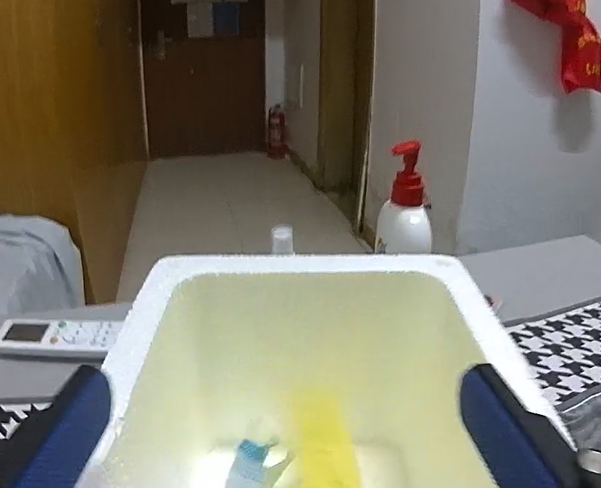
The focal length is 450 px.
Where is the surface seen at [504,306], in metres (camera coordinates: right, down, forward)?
(0.241, 0.074, 0.485)

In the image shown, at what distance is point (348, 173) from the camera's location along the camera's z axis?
297.6 cm

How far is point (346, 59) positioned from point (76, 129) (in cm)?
185.4

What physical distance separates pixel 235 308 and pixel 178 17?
3691mm

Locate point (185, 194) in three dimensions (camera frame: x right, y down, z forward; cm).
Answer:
(-78.9, -34.0, 298.3)

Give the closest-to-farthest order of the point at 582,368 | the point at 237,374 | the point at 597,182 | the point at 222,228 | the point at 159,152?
the point at 237,374
the point at 582,368
the point at 597,182
the point at 222,228
the point at 159,152

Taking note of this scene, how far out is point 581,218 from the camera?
1.67 metres

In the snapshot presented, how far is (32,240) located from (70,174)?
246 millimetres

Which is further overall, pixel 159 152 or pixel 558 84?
pixel 159 152

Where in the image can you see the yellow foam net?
(325, 449)

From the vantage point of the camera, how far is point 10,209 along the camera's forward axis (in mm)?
1196

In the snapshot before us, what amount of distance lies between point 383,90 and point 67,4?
138.8cm

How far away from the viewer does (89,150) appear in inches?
58.79

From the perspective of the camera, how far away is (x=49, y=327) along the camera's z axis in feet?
1.33

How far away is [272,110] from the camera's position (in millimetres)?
3706

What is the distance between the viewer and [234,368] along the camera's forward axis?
255mm

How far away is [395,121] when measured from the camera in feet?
6.17

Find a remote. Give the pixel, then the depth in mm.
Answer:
(56,336), 395 mm

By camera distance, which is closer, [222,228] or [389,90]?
[389,90]
